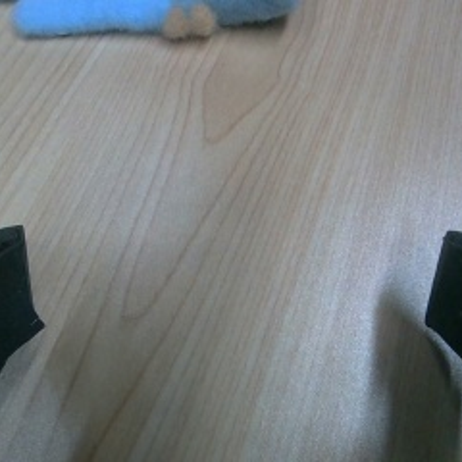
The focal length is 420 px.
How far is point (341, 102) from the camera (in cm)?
13.1
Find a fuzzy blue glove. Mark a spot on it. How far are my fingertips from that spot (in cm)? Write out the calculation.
Where the fingertips would meet: pixel (226, 259), depth ≈ 11.4 cm
Fuzzy blue glove: pixel (47, 18), depth ≈ 15.2 cm
Forward = object depth - fingertip depth = 15.2 - 11.4 = 3.8 cm
Right of the fingertips ≈ -6.2 cm
Down from the fingertips ≈ -8.6 cm
Straight-line distance = √(forward² + right² + down²) = √(3.8² + (-6.2)² + (-8.6)²) = 11.3 cm
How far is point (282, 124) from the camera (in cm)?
12.9
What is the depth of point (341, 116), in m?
0.13
